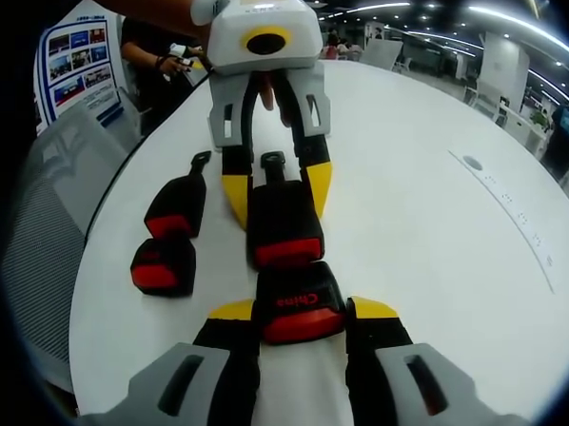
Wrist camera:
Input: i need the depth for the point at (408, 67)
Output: 333.1 centimeters
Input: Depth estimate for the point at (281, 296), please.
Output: 10.7 centimeters
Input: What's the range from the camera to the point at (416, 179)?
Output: 19.8 centimeters
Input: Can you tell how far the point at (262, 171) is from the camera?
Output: 22.7 centimeters
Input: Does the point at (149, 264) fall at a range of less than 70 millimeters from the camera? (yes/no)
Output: no
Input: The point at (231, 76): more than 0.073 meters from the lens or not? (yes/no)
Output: yes
